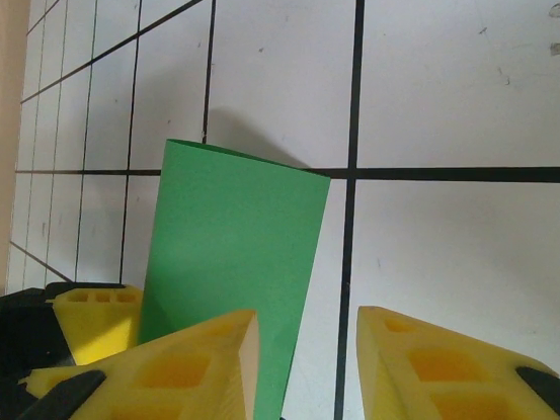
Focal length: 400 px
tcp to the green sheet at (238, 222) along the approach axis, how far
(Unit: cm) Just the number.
7.5
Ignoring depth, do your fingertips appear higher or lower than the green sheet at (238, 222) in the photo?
Lower
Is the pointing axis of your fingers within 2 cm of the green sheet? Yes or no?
No
